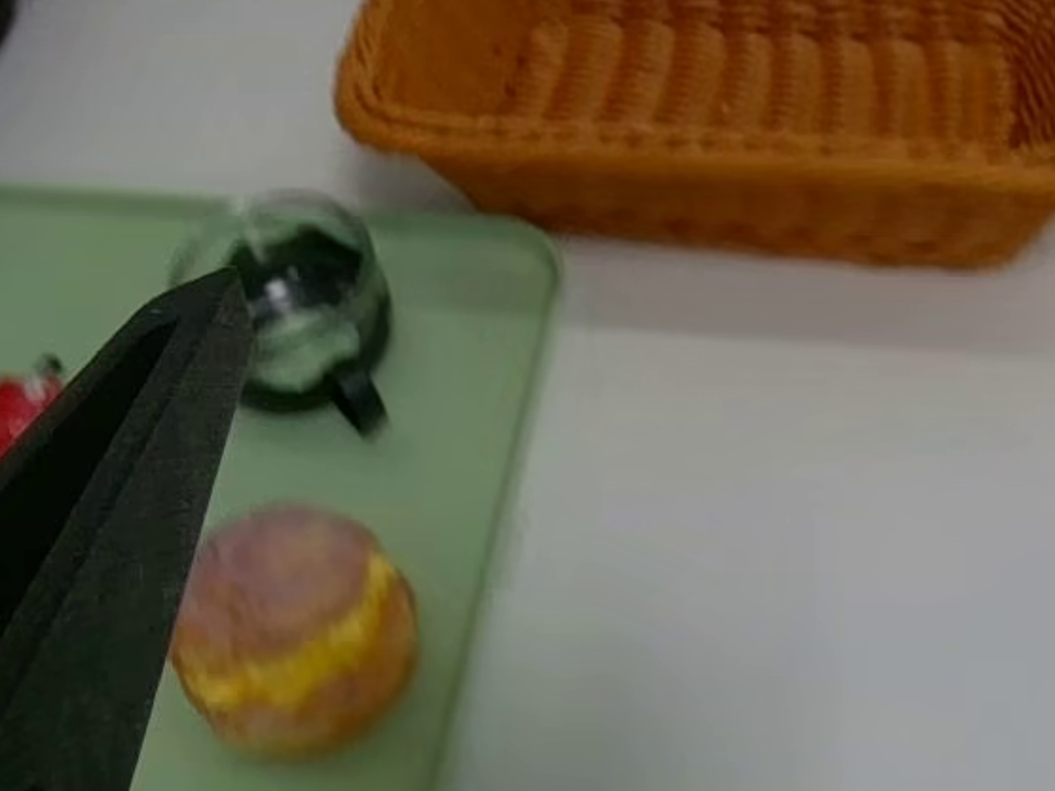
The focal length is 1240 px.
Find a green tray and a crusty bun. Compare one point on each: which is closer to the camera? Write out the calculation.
Green tray: at (23, 264), depth ≈ 51.6 cm
Crusty bun: at (293, 634), depth ≈ 35.5 cm
Comparison: 35.5 < 51.6
Closer to the camera: crusty bun
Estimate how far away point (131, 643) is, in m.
0.09
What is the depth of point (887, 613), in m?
0.40
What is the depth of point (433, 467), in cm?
44.5
